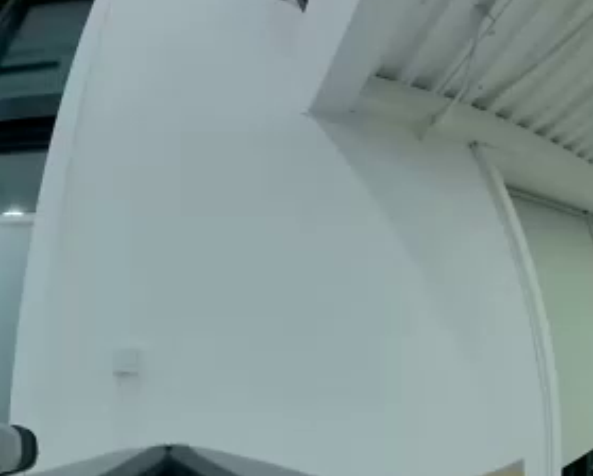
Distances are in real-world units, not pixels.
[INFO] measured distance pixel [394, 249] to pixel [22, 141]: 199 cm
[INFO] measured distance pixel [66, 319] to pixel [290, 47]: 192 cm
[INFO] measured distance pixel [56, 183] to pixel [311, 194]: 103 cm
[INFO] pixel [66, 319] distance to camera: 81 cm
[INFO] depth to pixel [22, 141]: 136 cm
[INFO] pixel [394, 249] z-depth: 143 cm
[INFO] range to pixel [290, 47]: 191 cm
